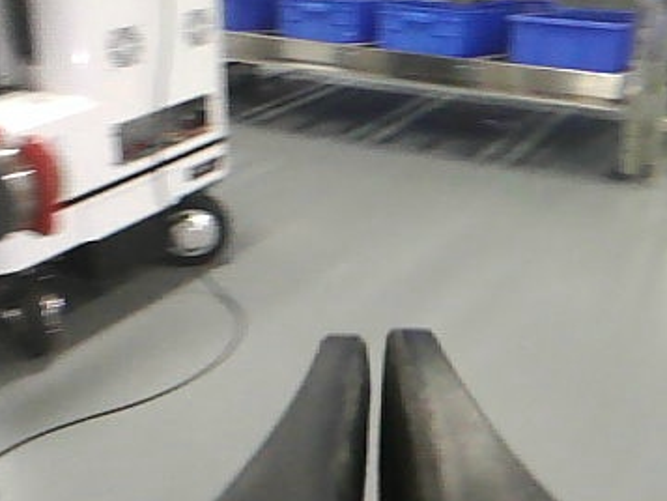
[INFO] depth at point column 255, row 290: 2.249 m
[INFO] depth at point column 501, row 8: 2.979 m
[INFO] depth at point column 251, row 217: 2.662 m
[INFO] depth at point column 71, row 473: 1.647 m
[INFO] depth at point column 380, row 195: 2.799 m
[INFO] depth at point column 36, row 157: 0.862 m
